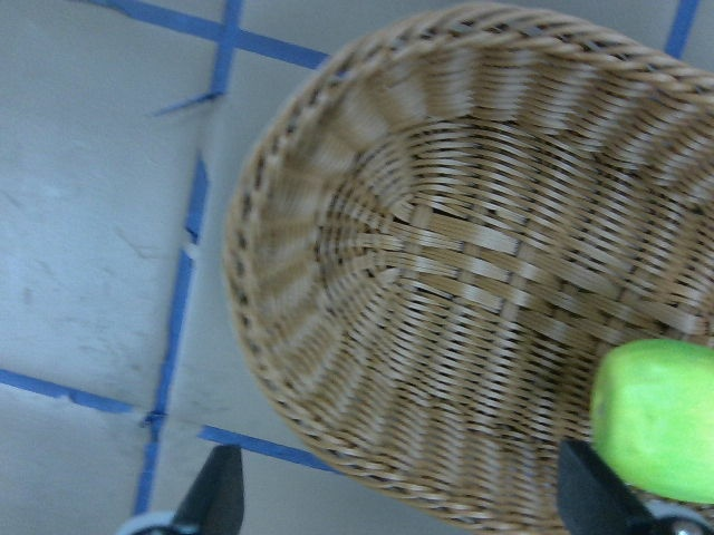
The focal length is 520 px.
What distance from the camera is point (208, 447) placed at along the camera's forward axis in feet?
1.09

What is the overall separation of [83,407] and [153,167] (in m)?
0.16

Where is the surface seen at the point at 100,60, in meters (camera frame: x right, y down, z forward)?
(-0.148, -0.114, 0.289)

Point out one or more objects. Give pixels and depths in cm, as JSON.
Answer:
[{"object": "green apple", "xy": [658, 417], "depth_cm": 24.7}, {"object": "basket", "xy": [368, 279], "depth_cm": 30.0}]

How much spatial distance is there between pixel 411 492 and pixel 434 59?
0.21m

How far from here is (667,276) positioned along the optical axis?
0.962 feet

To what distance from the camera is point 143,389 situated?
12.86 inches

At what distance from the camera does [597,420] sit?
272mm

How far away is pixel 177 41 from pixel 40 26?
78 mm

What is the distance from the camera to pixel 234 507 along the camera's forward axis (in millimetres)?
136

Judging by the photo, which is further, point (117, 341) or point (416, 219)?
point (117, 341)

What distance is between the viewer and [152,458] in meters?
0.34

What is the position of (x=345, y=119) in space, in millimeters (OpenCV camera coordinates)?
(-9, -69, 246)

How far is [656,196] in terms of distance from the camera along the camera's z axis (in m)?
0.29

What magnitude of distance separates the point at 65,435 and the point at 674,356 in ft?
1.20

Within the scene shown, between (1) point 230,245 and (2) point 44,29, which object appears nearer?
(1) point 230,245

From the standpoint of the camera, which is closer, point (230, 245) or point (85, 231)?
point (230, 245)

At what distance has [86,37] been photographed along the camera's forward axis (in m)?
0.29
